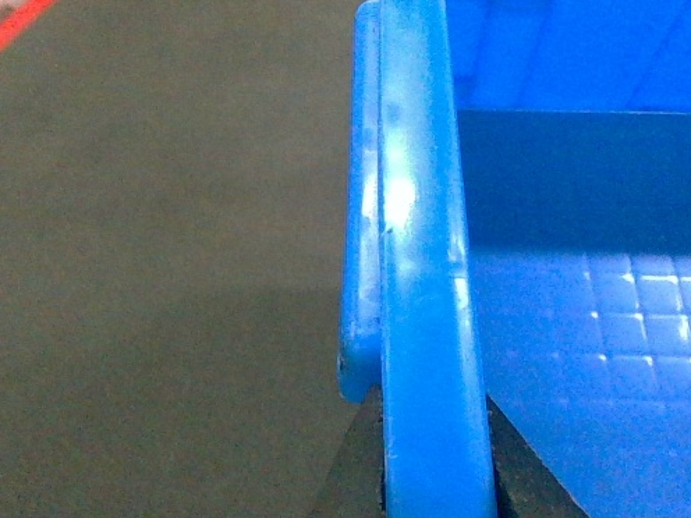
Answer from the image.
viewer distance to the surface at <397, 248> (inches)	3.7
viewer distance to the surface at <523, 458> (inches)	3.0
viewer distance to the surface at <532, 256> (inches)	11.0
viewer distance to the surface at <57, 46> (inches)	30.1
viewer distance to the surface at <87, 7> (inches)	33.7
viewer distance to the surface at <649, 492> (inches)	8.7
